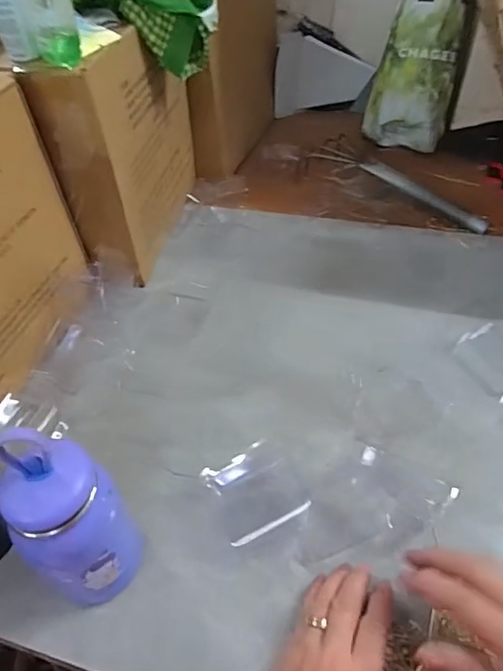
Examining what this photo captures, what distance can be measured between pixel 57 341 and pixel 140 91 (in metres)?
0.31

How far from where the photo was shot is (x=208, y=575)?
1.318 feet

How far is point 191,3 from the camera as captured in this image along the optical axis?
53.0 cm

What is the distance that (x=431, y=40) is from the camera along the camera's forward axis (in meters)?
0.79

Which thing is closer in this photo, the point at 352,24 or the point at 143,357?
the point at 143,357

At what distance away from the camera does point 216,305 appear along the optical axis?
62.5 cm

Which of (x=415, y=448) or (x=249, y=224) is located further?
(x=249, y=224)

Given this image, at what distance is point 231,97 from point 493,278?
1.605ft

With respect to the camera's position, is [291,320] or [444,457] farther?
[291,320]

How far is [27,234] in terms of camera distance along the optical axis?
1.633 ft

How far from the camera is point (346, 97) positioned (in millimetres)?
1007

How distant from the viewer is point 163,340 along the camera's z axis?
0.57m

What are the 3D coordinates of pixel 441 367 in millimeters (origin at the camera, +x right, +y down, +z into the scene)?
(204, 35, 532)

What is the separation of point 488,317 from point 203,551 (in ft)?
1.39

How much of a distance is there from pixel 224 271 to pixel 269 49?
1.730ft

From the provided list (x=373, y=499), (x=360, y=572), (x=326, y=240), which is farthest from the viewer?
(x=326, y=240)

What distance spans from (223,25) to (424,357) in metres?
0.56

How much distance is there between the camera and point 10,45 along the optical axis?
451mm

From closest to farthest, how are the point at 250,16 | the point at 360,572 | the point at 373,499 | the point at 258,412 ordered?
the point at 360,572, the point at 373,499, the point at 258,412, the point at 250,16

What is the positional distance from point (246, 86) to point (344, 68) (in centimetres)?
25.4

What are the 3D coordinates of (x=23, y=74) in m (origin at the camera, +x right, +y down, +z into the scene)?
(-0.222, -0.253, 0.455)

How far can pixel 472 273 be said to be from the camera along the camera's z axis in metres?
0.64

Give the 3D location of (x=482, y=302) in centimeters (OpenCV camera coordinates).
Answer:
(28.2, -4.0, 60.8)
